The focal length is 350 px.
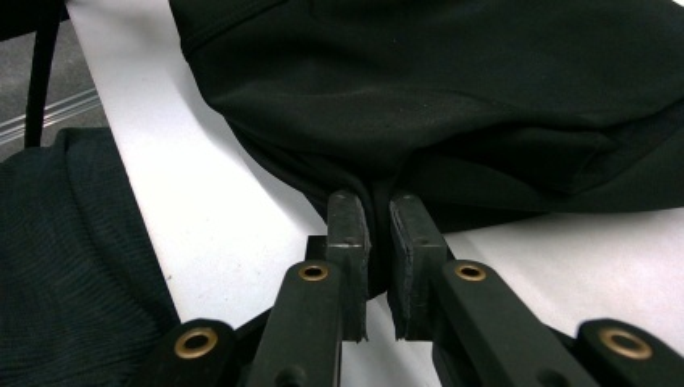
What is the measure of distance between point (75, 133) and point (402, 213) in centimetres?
31.2

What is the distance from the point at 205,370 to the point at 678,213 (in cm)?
15.7

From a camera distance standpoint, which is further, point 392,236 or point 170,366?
point 392,236

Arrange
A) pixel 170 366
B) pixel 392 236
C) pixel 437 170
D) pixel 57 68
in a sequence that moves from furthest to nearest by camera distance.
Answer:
pixel 57 68 → pixel 437 170 → pixel 392 236 → pixel 170 366

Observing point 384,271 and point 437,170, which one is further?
point 437,170

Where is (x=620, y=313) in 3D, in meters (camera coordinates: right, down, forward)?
(0.094, 0.041, 0.117)

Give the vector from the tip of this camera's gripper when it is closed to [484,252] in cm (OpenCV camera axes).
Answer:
(3.8, 1.3, 0.1)

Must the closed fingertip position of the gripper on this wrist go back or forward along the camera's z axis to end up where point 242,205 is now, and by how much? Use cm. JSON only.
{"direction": "forward", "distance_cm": 3.1}

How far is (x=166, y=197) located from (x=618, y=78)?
0.207 meters

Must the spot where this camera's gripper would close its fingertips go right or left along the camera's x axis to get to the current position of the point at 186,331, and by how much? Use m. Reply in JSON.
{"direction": "left", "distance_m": 0.034}

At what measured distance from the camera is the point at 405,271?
7.7 cm

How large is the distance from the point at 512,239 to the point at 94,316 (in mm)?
217

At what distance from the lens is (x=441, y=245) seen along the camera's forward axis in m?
0.074

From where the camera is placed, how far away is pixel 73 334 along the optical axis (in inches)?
7.45

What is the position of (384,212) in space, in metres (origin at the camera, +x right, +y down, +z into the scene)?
(0.012, 0.005, 0.095)

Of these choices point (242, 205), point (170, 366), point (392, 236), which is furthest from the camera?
point (242, 205)

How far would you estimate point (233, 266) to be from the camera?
0.428 feet

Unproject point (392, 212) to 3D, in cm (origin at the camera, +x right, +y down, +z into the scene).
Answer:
(1.3, 0.5, 9.1)

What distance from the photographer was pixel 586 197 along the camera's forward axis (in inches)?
4.92

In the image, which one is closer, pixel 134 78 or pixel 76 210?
pixel 134 78

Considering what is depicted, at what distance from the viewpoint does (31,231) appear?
0.217m

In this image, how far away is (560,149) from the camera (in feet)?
0.399

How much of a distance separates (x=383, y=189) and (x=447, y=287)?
0.041 m

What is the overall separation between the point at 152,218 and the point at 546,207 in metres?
0.149

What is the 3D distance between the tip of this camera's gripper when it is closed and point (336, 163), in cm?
2.0

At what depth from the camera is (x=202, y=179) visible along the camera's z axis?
15.2 cm

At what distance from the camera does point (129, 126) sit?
0.172 m
